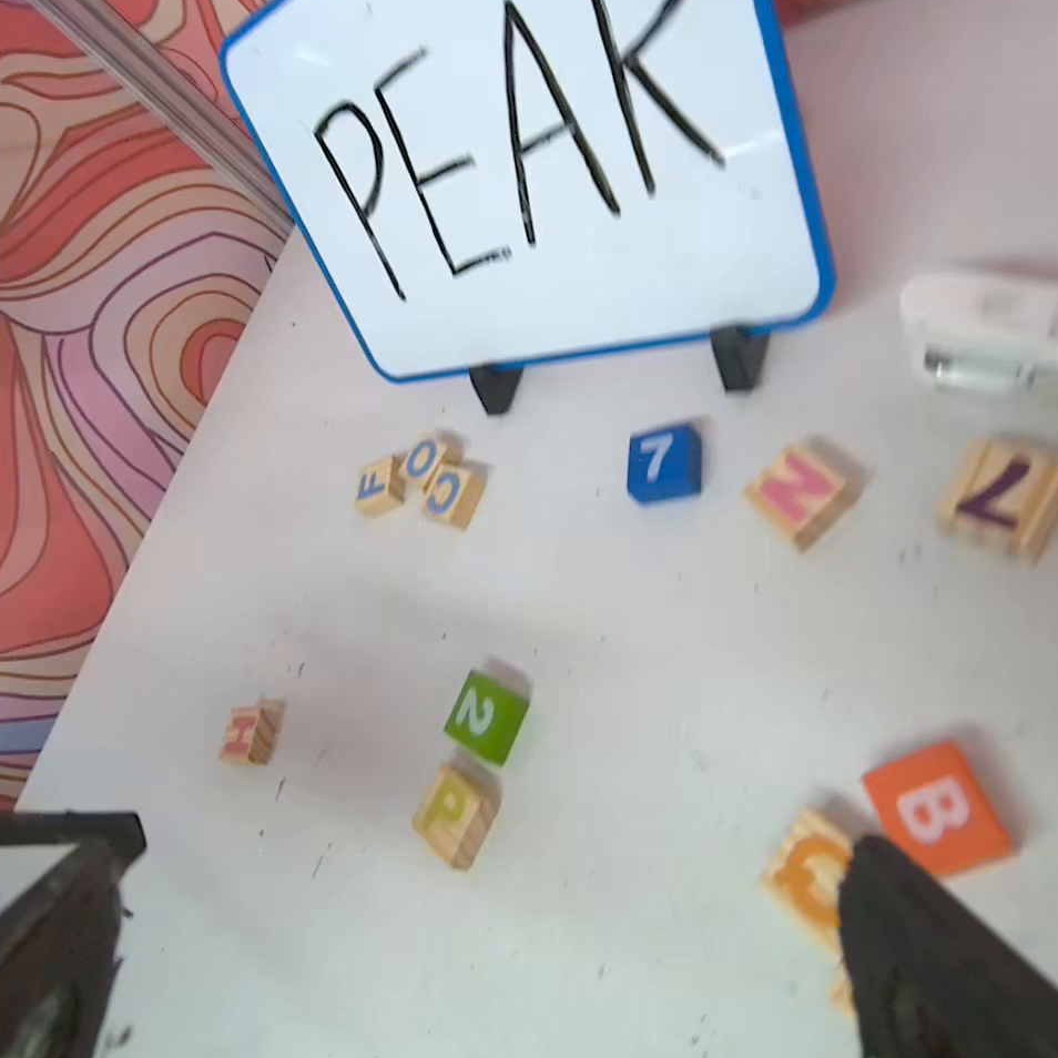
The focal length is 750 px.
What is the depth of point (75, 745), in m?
0.589
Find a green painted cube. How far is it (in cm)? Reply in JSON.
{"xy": [490, 709], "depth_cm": 34.4}
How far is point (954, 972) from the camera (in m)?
0.073
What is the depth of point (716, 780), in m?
0.282
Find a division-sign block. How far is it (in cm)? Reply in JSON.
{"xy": [801, 491], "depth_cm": 30.0}
